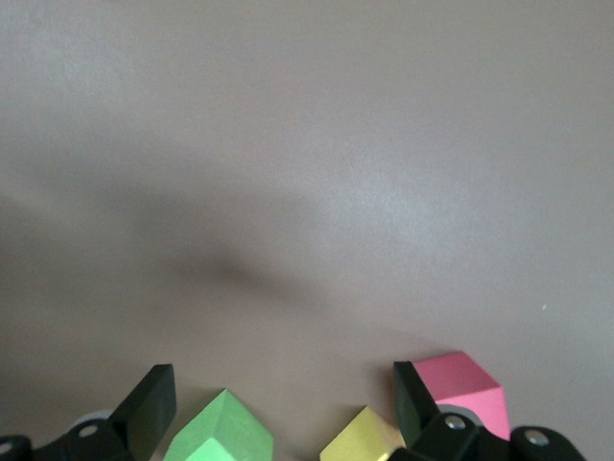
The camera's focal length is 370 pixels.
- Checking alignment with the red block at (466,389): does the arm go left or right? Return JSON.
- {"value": "right"}
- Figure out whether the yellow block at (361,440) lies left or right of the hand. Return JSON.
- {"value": "right"}
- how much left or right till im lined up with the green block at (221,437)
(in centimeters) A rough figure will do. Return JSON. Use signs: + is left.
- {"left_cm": 5}
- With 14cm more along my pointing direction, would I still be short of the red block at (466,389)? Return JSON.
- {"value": false}
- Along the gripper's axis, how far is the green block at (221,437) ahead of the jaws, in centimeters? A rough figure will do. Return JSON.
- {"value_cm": 8}
